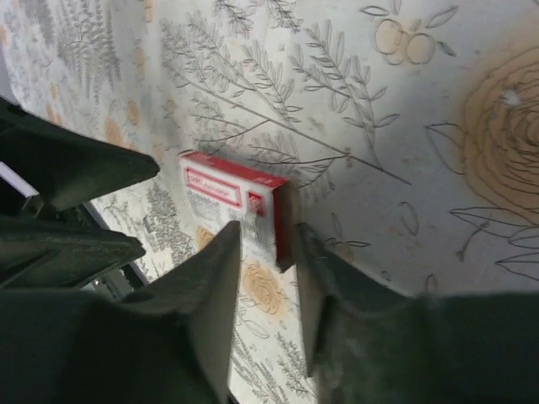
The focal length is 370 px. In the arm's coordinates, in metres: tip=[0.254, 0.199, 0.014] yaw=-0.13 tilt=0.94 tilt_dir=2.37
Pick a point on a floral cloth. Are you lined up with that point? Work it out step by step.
Floral cloth: at (395, 83)
Spot straight below the gripper: (267, 230)
Offset right in the picture ~ 0.044 m
Offset up in the picture ~ 0.060 m
Picture right, in the arm's axes = (cos(yaw), sin(yaw)) = (cos(-0.13), sin(-0.13)) = (0.992, -0.130)
Picture up, in the arm's axes = (-sin(yaw), cos(yaw)) = (0.130, 0.992)
Move = offset right * picture right + offset up * picture up = 0.044 * (0.992, -0.130) + 0.060 * (0.130, 0.992) = (0.051, 0.054) m
New position = tip + move = (0.254, 0.199) + (0.051, 0.054) = (0.305, 0.253) m
Distance to move = sqrt(0.051**2 + 0.054**2) = 0.074 m
Lined up (within 0.02 m)? 0.074 >= 0.02, so no
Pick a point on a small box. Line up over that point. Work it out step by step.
Small box: at (225, 192)
Spot straight below the gripper: (267, 230)
Offset right in the picture ~ -0.022 m
Offset up in the picture ~ 0.011 m
Picture right, in the arm's axes = (cos(yaw), sin(yaw)) = (cos(-0.13), sin(-0.13)) = (0.992, -0.130)
Picture up, in the arm's axes = (-sin(yaw), cos(yaw)) = (0.130, 0.992)
Move = offset right * picture right + offset up * picture up = -0.022 * (0.992, -0.130) + 0.011 * (0.130, 0.992) = (-0.020, 0.014) m
New position = tip + move = (0.254, 0.199) + (-0.020, 0.014) = (0.234, 0.213) m
Distance to move = sqrt((-0.020)**2 + 0.014**2) = 0.024 m
Lined up to begin with (within 0.02 m)? 0.024 >= 0.02, so no
